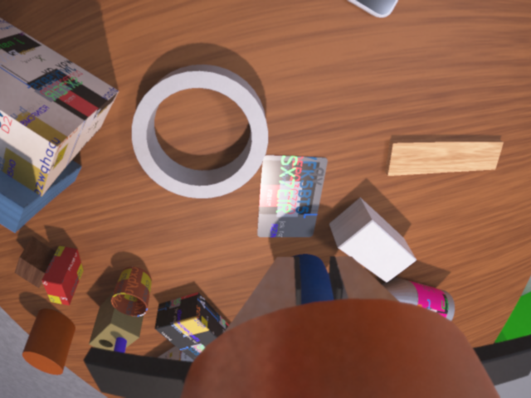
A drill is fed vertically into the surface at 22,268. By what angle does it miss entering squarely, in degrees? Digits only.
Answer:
0
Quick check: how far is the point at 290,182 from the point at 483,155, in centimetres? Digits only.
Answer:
19
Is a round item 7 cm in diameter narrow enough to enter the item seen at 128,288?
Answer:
no
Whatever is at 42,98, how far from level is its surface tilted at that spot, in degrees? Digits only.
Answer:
90
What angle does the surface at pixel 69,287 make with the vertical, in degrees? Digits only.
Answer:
0
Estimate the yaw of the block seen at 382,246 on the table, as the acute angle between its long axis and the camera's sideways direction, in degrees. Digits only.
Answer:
42
